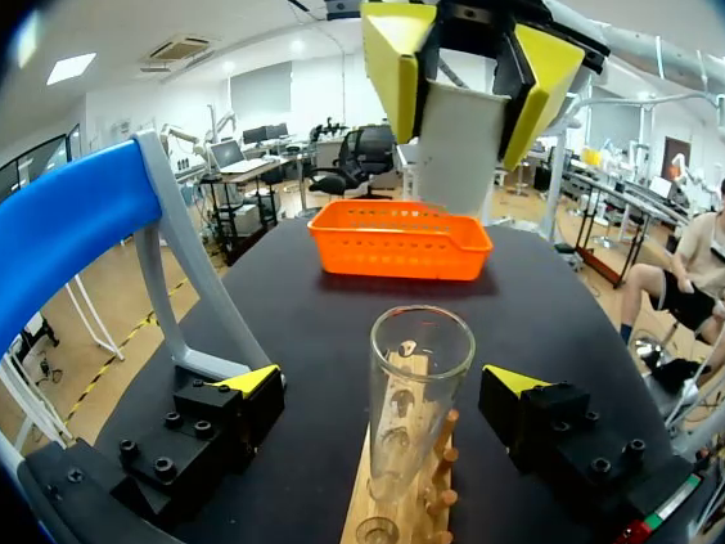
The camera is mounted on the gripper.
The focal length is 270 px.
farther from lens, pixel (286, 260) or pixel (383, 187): pixel (383, 187)
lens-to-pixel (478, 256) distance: 15.5 in
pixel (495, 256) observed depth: 19.6 in
